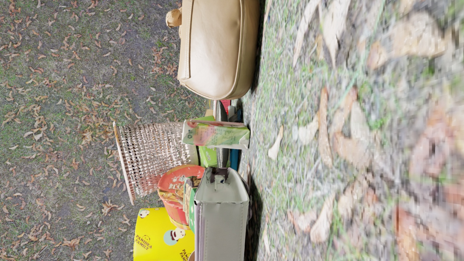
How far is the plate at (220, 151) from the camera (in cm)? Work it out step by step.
Edge pixels: (220, 100), (221, 167)
Real span parallel to the image plane ≈ 15.4 cm
Span in the image = √((221 - 220)² + (167 - 100)²) = 67 px
Focal length ≈ 330 px
Depth = focal length × real span / span in the image = 330 × 15.4 / 67 = 75.9 cm
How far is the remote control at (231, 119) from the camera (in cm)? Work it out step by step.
Edge pixels: (231, 105), (231, 161)
Real span parallel to the image plane ≈ 13.9 cm
Span in the image = 161 - 105 = 56 px
Depth = focal length × real span / span in the image = 330 × 13.9 / 56 = 81.9 cm
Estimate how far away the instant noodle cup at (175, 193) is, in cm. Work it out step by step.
Edge pixels: (193, 164), (176, 226)
Real span parallel to the image plane ≈ 15.9 cm
Span in the image = √((193 - 176)² + (226 - 164)²) = 64 px
Depth = focal length × real span / span in the image = 330 × 15.9 / 64 = 82.0 cm
